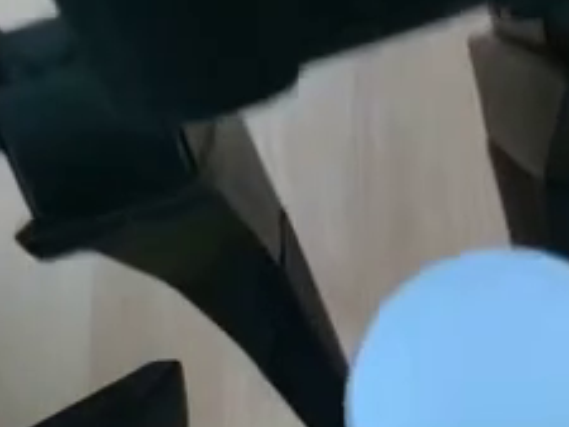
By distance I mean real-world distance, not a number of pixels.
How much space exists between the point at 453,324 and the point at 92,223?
1.99 inches

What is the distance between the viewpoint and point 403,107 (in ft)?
0.974

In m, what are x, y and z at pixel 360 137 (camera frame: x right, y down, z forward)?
(0.028, -0.027, 0.297)

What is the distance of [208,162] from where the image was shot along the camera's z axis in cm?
11.7

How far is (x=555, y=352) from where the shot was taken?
0.302 ft

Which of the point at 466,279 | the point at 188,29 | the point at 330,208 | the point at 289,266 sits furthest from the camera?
the point at 330,208

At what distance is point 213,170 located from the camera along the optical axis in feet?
0.384

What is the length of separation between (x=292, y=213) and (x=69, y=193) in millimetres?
181

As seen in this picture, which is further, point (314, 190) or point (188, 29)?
point (314, 190)

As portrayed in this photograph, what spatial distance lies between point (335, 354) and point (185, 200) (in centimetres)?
4.3

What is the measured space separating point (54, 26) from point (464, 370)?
79 mm

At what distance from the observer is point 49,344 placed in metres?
0.295

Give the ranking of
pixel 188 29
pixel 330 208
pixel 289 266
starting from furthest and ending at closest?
pixel 330 208 → pixel 289 266 → pixel 188 29

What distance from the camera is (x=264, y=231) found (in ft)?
0.428

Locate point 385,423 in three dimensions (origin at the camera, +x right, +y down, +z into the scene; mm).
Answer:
(12, 24, 93)

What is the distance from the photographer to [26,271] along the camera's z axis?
0.304 meters

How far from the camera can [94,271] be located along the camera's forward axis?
0.985 feet

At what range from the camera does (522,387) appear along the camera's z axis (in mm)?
91

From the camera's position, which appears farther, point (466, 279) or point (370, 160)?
point (370, 160)

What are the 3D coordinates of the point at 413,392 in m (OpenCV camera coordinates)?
(0.015, 0.021, 0.093)

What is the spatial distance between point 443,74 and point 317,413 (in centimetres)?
18.6

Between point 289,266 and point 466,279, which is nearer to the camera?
point 466,279
